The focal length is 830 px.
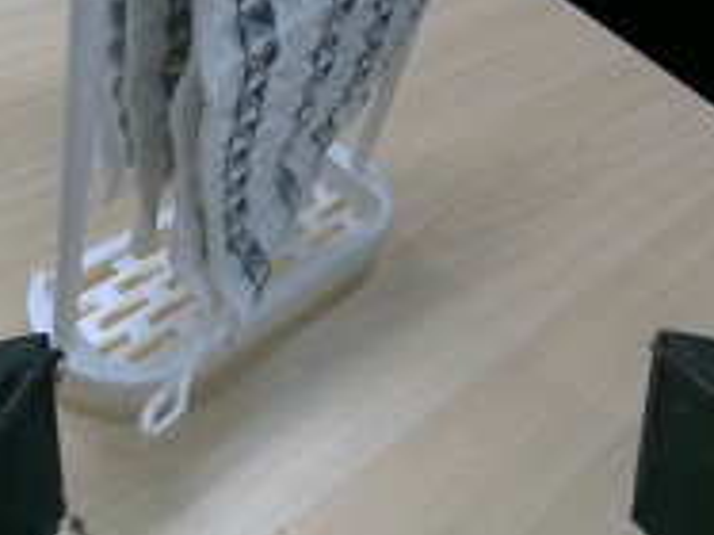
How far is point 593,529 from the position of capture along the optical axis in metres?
0.313

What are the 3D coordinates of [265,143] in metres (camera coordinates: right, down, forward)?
(-0.026, -0.034, 0.231)

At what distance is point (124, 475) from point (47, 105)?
0.622 feet

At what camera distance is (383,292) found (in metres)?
0.360

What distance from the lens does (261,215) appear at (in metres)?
0.257

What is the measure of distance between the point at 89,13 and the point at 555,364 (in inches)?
10.07

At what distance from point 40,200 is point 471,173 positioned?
0.693ft

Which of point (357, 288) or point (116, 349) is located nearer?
point (116, 349)

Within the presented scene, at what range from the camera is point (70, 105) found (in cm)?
18.8

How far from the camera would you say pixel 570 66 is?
52.5cm

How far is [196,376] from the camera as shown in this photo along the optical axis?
11.37 inches

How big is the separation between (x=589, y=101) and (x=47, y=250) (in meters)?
0.331

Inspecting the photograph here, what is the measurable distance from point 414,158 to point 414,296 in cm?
9.2

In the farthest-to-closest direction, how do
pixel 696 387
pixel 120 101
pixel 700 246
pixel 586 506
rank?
pixel 700 246 → pixel 586 506 → pixel 120 101 → pixel 696 387

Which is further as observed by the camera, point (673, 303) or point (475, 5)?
point (475, 5)

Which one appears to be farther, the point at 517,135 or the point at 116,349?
the point at 517,135

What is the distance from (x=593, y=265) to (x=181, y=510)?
0.238m

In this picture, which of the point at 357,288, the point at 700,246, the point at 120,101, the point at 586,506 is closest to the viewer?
the point at 120,101

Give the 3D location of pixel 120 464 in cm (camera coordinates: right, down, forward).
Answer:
(-8.0, 6.7, 27.2)

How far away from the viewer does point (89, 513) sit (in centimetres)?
25.8

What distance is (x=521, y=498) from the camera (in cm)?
31.3

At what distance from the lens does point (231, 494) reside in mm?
278

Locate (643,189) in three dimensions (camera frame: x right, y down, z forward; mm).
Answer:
(153, -41, 464)
